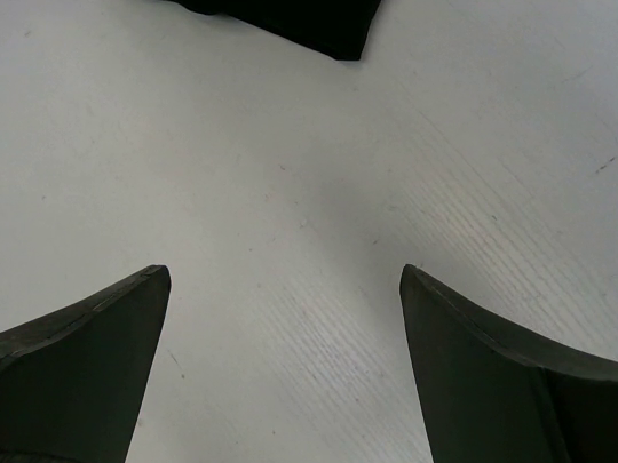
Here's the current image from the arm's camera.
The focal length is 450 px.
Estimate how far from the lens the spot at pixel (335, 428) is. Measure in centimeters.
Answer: Approx. 27.1 centimeters
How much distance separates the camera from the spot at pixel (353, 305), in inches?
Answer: Approx. 10.8 inches
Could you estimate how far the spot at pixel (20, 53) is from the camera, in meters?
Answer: Approx. 0.374 meters
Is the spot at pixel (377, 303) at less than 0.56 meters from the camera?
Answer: Yep
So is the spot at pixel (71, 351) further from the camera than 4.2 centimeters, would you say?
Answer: Yep
